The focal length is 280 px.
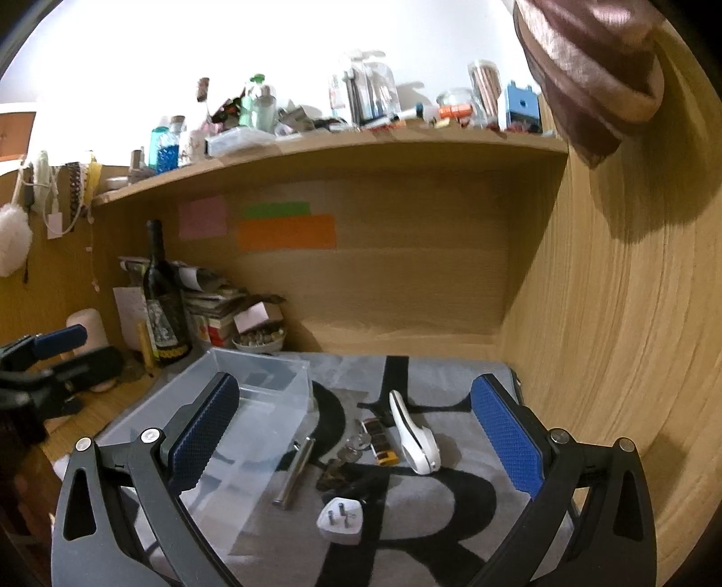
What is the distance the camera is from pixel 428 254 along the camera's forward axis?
18.94 inches

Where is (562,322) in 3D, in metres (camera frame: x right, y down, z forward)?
(0.239, 0.026, 0.251)

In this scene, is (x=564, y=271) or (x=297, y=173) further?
(x=297, y=173)

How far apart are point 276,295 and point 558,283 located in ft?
1.55

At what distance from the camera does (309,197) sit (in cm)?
49.0

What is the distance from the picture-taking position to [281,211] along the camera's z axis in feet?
1.67

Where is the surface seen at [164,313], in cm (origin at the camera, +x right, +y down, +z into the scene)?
(-32.3, 2.3, 39.9)

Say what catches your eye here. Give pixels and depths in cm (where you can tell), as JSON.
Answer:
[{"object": "wooden wall", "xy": [623, 316]}, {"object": "white plug", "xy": [341, 519], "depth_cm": 17.9}, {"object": "cluttered shelf", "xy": [316, 149], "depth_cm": 26.1}, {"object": "metal cylinder", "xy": [296, 472], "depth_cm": 25.0}, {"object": "small yellow-black block", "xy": [381, 445], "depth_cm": 29.2}]

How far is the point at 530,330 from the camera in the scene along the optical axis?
0.34 metres

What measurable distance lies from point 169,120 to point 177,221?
285 mm

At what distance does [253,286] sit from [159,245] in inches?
8.78

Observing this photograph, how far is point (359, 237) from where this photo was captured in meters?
0.50

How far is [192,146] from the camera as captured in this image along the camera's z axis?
313 mm

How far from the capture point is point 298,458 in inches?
10.55

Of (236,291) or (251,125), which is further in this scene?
(236,291)

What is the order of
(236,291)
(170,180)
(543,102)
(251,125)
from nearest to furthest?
(543,102) < (170,180) < (251,125) < (236,291)

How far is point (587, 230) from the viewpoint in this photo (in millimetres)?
195

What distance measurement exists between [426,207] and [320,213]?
19.2 centimetres
